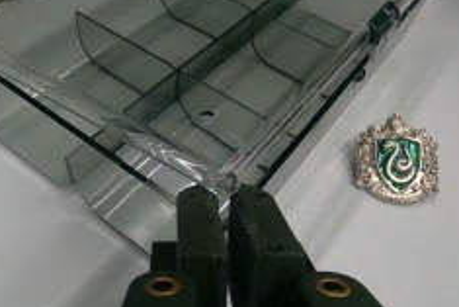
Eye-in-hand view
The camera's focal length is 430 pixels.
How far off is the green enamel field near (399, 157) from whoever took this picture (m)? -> Around 0.177 meters.
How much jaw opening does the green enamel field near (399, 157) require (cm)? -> About 1.7 centimeters, judging by the image.
